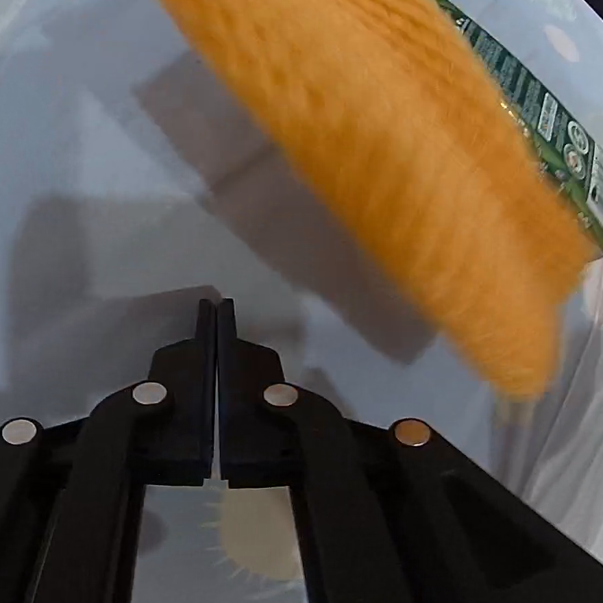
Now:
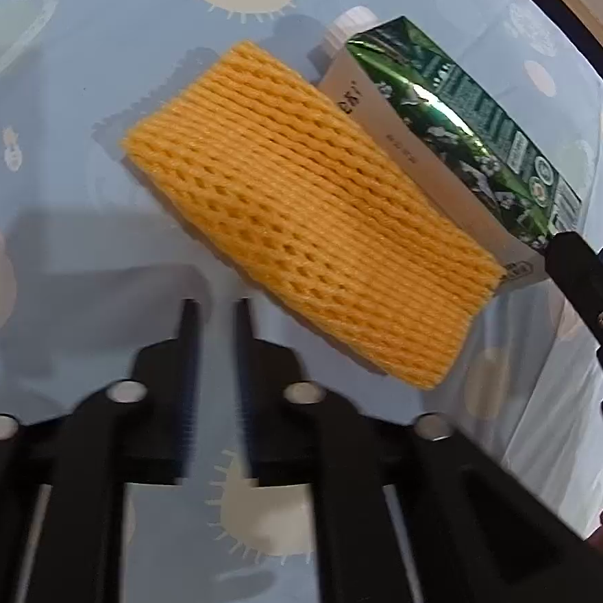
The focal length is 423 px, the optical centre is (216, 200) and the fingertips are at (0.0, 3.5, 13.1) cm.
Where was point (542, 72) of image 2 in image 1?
[563, 37]
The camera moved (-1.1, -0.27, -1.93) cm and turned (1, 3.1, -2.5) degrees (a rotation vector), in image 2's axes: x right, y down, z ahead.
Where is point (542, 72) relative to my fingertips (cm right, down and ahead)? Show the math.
Same point in image 1: (563, 37)
Lens distortion: too large to triangulate
Estimated depth ~ 21.6 cm
Right of the camera ~ 22.4 cm
Down from the camera ~ -8.8 cm
Offset = (right, down, depth) - fingertips = (22.4, -8.8, 21.6) - (0.0, 3.5, 13.1) = (22.4, -12.3, 8.5) cm
Would closing now pinch that exact spot? no
